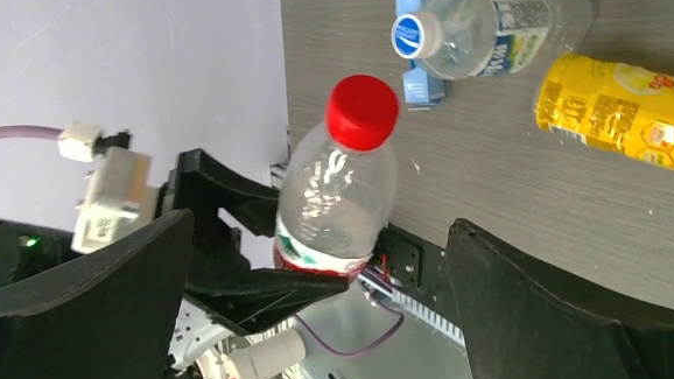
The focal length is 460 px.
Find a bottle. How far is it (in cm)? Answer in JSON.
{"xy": [338, 188], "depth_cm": 23.5}
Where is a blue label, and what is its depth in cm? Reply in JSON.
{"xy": [406, 36], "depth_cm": 30.5}
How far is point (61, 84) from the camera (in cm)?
67.9
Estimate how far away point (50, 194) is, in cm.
71.2
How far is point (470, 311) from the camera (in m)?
0.123
